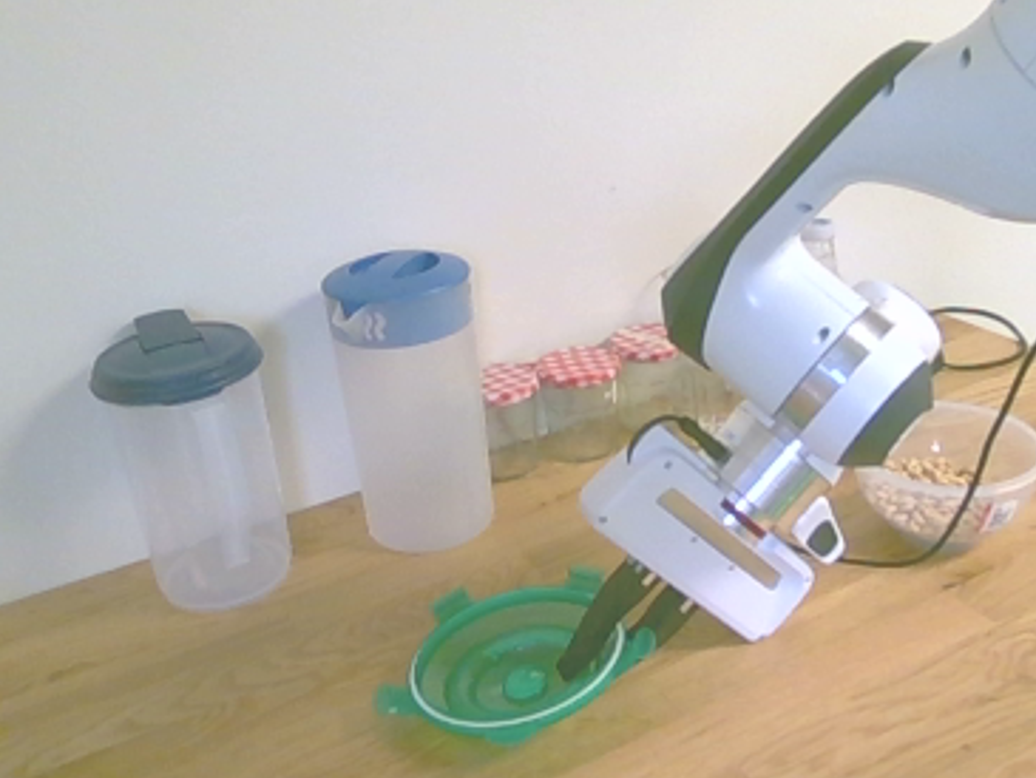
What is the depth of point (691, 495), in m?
0.76
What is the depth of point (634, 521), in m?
0.75
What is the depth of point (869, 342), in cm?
66.7
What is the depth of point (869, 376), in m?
0.66
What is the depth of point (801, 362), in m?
0.67
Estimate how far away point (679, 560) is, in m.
0.77
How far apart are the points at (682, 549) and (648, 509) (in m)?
0.05
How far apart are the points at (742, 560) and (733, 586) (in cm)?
2.0
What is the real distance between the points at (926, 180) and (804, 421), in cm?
18.5
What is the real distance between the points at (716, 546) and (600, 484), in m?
0.10
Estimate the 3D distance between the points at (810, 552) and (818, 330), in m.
0.21
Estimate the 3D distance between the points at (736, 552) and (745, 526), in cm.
3.4
